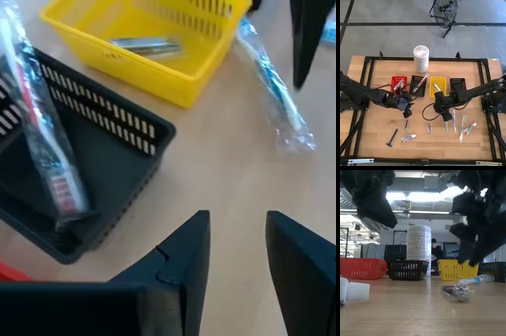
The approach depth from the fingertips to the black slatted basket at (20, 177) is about 13.4 cm.
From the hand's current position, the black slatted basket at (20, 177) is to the left.
